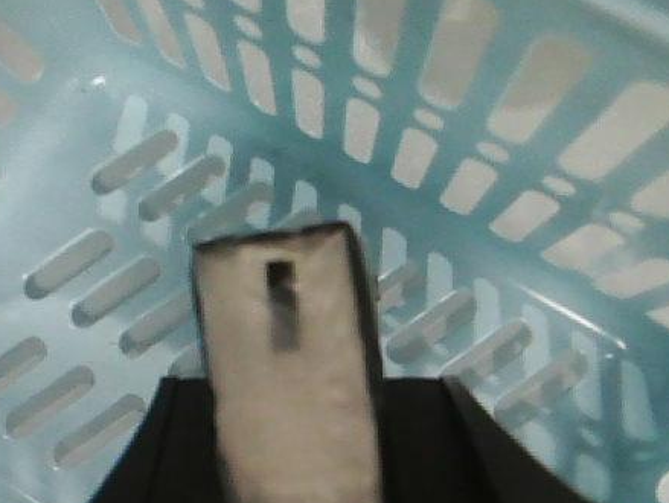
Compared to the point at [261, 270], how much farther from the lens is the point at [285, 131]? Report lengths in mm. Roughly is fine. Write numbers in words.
One hundred seventy-nine millimetres.
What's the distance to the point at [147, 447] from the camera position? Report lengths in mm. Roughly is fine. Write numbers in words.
Ninety-seven millimetres.
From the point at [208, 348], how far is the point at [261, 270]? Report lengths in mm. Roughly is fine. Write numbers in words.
Thirteen millimetres.
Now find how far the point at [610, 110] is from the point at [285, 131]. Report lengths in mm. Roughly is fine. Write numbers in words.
One hundred forty-five millimetres.
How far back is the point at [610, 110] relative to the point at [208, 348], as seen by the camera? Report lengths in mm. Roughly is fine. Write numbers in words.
Fifty-five millimetres.
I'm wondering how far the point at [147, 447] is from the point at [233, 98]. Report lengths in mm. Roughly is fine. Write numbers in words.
One hundred ninety-seven millimetres.
